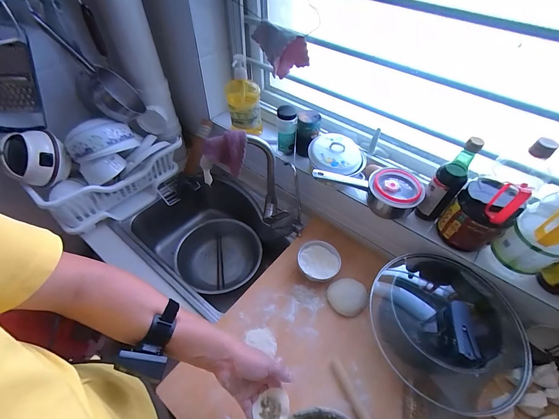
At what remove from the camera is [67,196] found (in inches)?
31.83

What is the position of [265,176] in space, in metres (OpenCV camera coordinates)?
(-0.052, -0.123, 1.028)

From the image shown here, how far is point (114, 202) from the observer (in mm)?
926

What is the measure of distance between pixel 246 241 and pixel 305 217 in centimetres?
27.1

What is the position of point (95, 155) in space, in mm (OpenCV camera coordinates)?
(-533, -157, 788)

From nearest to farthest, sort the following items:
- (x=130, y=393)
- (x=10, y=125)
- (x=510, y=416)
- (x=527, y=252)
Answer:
(x=130, y=393)
(x=510, y=416)
(x=527, y=252)
(x=10, y=125)

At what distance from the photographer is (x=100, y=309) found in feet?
1.230

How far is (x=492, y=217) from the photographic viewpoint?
58.4cm

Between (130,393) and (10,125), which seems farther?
(10,125)

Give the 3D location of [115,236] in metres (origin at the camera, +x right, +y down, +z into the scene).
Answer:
(-0.543, 0.089, 0.903)

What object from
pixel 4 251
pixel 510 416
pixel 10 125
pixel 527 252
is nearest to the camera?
pixel 4 251

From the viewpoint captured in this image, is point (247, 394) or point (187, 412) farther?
point (187, 412)

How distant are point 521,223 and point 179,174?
1026mm

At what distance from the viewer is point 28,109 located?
79.6 cm

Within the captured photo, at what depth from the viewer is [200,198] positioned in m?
1.177

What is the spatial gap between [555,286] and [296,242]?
24.24 inches

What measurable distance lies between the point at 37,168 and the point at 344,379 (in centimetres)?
99.1

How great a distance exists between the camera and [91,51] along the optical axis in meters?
0.814

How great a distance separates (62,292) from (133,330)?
0.359 feet

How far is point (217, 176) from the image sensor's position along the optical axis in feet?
3.588

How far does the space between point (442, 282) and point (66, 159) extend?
1.157 meters

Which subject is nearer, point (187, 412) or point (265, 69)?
point (187, 412)

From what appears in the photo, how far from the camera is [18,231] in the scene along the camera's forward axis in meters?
0.291
